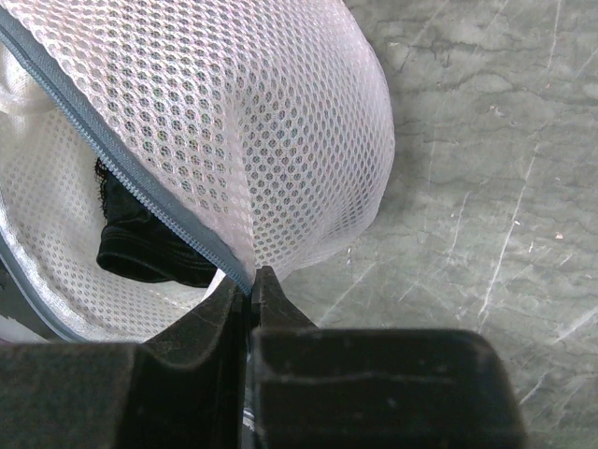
camera range to the spot at <258, 84>:
12.9 cm
closer to viewer the spot at <345, 158> vs the spot at <390, 357>:
the spot at <390, 357>
the spot at <174, 283> depth:
22.0 cm
